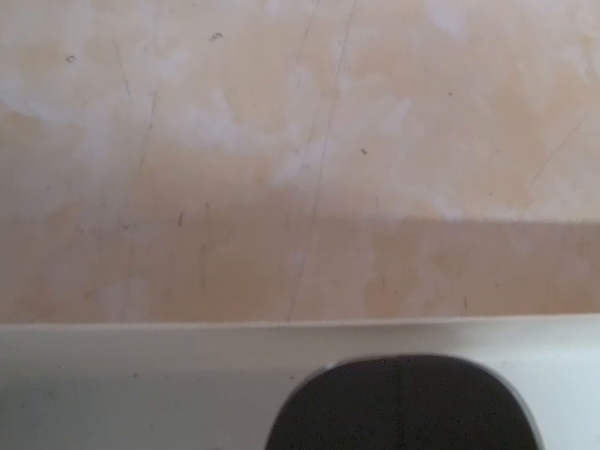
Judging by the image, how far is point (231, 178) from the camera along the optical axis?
148mm

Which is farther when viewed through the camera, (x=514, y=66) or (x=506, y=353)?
(x=514, y=66)

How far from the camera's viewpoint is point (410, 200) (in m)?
0.15

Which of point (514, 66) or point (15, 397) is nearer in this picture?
point (15, 397)

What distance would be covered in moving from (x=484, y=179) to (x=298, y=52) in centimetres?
7.3

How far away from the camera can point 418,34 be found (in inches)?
6.28

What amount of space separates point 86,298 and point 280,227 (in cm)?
5.4

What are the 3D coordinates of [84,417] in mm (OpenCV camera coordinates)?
(-52, 45, 131)

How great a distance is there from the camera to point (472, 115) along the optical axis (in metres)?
0.15

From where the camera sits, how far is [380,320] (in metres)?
0.14

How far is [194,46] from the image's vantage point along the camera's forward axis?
15.8cm

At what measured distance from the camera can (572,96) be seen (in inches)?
6.07

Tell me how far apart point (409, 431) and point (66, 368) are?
0.305 feet

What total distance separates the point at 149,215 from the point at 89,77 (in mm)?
44

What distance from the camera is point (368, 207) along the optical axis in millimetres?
145

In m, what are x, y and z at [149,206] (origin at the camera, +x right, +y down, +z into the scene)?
(-0.041, -0.005, 0.146)

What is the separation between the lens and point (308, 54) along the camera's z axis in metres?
0.16

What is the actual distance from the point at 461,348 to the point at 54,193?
4.86 inches

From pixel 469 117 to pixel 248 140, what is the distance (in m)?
0.07

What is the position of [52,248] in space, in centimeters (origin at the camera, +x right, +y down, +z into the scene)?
(-6.4, 0.6, 14.4)
